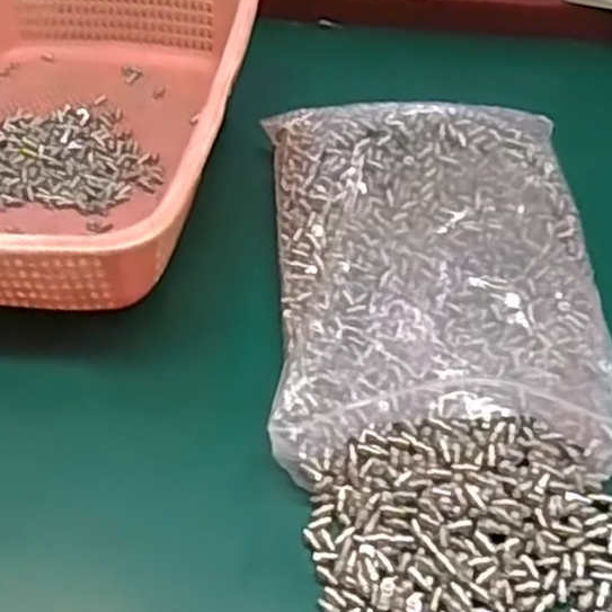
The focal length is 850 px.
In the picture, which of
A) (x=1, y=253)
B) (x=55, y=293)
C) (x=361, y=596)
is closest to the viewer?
(x=361, y=596)

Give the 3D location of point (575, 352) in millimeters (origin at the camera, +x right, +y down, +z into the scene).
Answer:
(125, 21, 409)

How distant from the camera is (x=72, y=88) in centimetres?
57.3

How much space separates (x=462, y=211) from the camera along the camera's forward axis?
1.481 feet

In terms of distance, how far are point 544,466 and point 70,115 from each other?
37.1 centimetres

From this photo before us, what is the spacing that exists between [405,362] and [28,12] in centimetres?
39.3

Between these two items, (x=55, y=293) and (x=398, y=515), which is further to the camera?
(x=55, y=293)

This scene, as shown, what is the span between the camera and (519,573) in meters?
0.340

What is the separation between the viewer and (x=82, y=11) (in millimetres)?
599

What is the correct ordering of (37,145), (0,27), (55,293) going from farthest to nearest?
1. (0,27)
2. (37,145)
3. (55,293)

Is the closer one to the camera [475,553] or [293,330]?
[475,553]

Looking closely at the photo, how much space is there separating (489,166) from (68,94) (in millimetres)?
290

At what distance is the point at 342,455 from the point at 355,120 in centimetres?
19.7

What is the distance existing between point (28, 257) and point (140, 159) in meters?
0.168

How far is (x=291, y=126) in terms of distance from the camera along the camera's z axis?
1.634ft

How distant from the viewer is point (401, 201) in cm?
45.3

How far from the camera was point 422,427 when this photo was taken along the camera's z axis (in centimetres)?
37.4

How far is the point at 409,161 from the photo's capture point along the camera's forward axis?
45.8cm

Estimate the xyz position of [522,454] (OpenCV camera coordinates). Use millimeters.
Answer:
(90, 62, 366)

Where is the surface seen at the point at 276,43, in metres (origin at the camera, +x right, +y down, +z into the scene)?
(-0.023, -0.209, 0.671)

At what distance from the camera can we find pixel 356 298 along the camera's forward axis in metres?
0.430

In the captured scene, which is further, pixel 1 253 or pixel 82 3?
pixel 82 3

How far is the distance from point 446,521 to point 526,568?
3.5 centimetres
